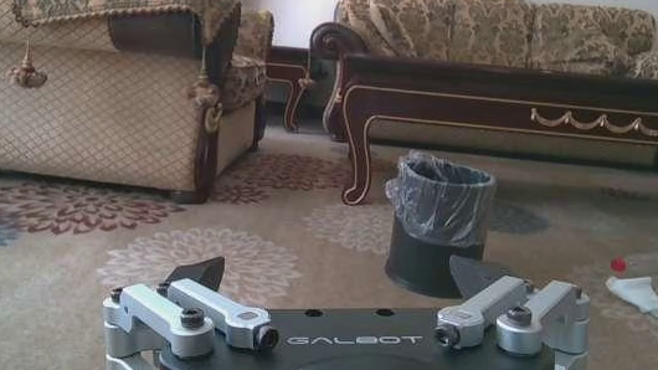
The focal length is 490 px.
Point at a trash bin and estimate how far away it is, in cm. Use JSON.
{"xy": [442, 200], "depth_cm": 105.1}
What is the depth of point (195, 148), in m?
1.50
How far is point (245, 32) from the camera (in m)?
2.20
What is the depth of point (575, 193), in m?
2.14
